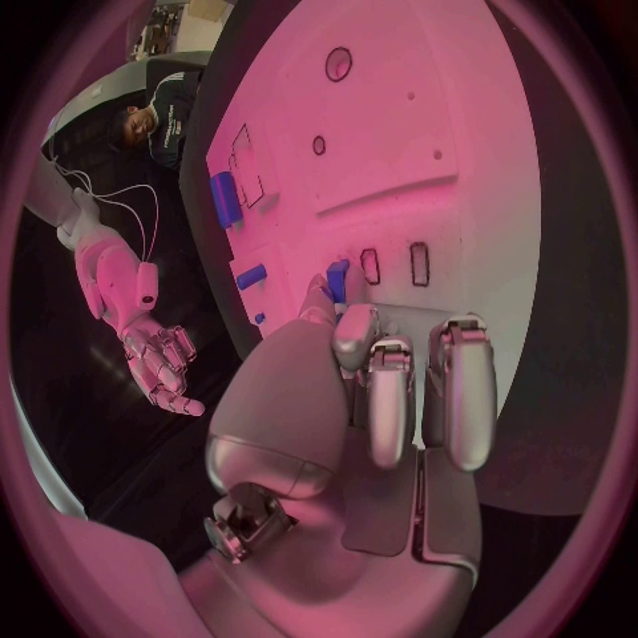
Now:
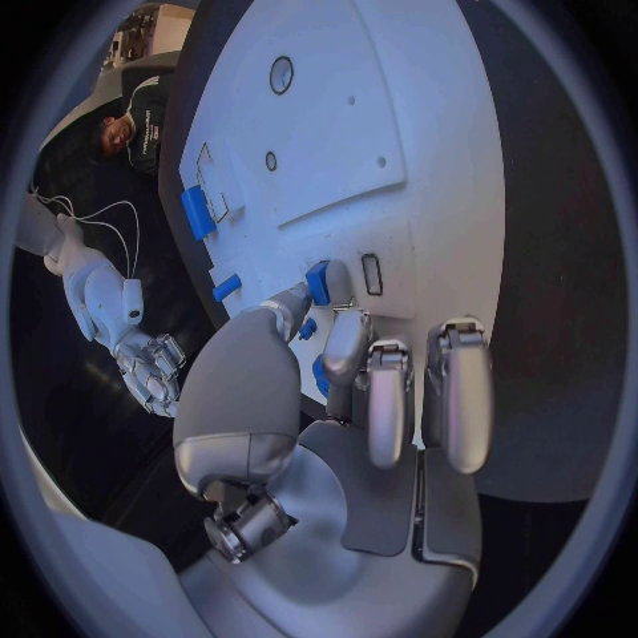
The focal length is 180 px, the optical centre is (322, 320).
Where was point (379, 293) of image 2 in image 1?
[425, 283]
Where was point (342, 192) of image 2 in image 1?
[395, 179]
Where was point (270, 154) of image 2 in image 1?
[319, 139]
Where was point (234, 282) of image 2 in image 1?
[258, 272]
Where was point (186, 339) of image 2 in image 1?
[195, 334]
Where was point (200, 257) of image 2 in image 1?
[219, 248]
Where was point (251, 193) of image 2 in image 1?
[290, 179]
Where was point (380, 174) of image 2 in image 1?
[435, 166]
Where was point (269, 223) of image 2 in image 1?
[307, 211]
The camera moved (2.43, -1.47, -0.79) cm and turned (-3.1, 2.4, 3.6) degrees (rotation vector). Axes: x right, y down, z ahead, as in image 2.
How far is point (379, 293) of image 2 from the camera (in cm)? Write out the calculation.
In image 1: (425, 283)
Lens distortion: too large to triangulate
Depth by eye: about 11.8 cm
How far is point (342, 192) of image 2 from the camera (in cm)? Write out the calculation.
In image 1: (395, 179)
Lens distortion: too large to triangulate
Depth by eye: about 9.8 cm
